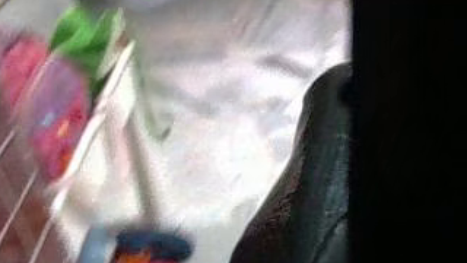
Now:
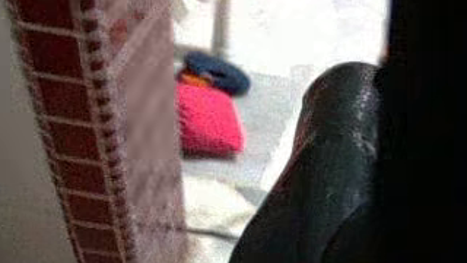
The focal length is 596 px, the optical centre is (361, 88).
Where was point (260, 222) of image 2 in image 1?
on the gripper
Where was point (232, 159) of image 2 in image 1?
out of view
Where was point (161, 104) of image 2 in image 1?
out of view
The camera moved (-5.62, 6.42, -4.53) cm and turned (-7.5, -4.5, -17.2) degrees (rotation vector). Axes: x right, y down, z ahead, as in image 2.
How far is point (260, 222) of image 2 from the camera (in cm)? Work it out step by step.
In image 1: it moves with the camera, so can't triangulate
Depth by eye ≈ 7.5 cm
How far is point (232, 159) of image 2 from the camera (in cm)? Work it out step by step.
In image 1: out of view, so can't triangulate
Depth by eye ≈ 110.3 cm
